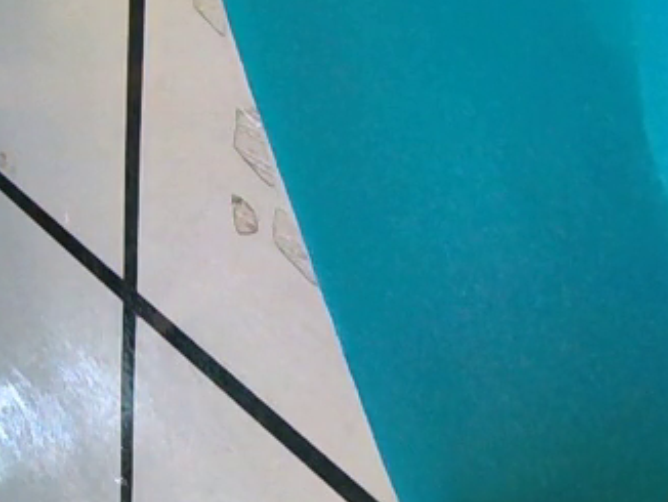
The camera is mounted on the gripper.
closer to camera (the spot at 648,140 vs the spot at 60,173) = spot at 648,140
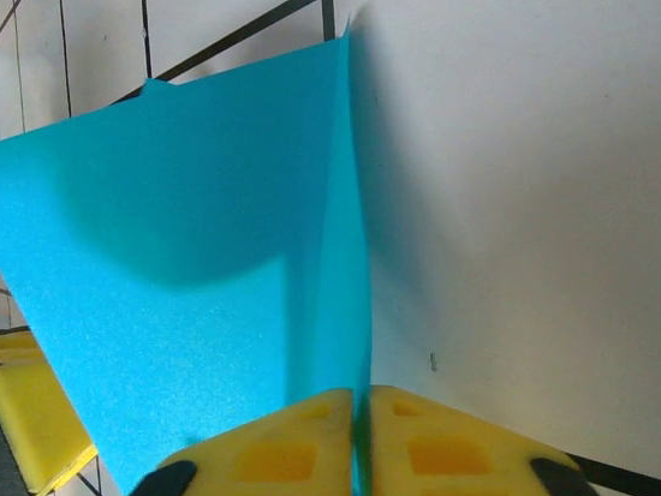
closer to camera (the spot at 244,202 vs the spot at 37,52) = spot at 244,202
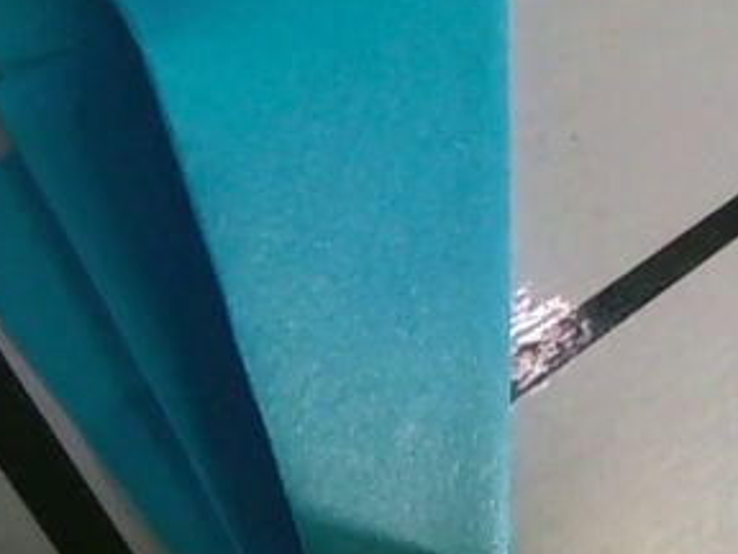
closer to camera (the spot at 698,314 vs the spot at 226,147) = spot at 226,147
